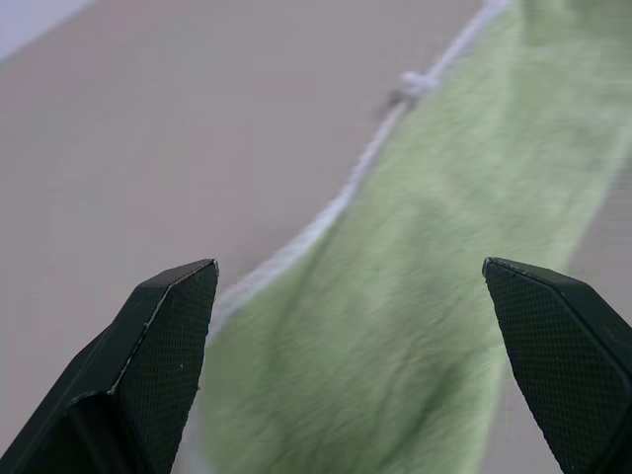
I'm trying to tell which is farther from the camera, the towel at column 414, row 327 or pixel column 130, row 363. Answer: towel at column 414, row 327
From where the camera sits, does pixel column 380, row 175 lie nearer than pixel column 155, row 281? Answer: nope
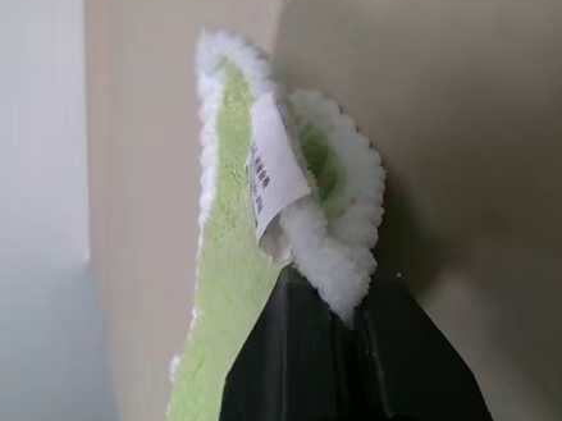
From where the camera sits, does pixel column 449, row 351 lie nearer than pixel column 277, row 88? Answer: yep
